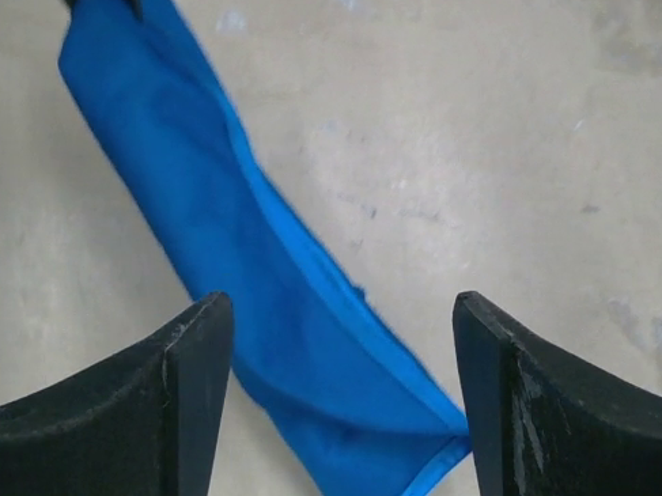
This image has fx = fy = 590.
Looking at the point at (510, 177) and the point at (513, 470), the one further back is the point at (510, 177).
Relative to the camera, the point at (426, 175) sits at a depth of 13 inches.
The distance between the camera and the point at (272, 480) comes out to 11 inches.
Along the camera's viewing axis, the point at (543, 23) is 14 inches out.
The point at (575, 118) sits 14 inches from the camera.
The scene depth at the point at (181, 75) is 9 inches.
